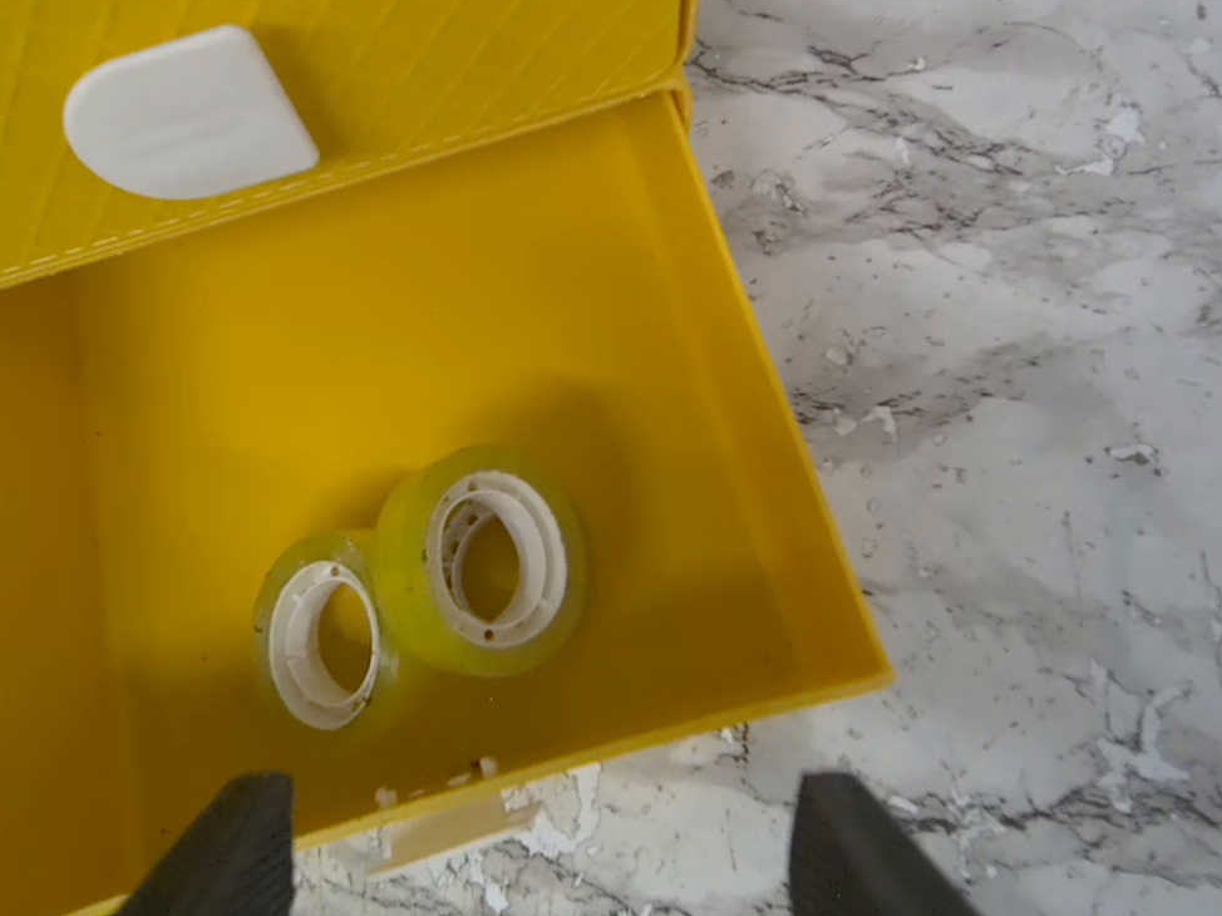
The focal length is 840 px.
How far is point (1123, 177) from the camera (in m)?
0.240
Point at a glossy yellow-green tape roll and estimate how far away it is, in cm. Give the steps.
Position in the image: (456, 625)
Edge pixels: (377, 561), (586, 561)
Size in the image = 586 - 377 = 209 px
True size ≈ 4.7 cm
Depth = focal length · true size / size in the image = 840 · 4.7 / 209 = 18.9 cm
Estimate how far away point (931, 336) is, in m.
0.233
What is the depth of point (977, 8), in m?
0.264
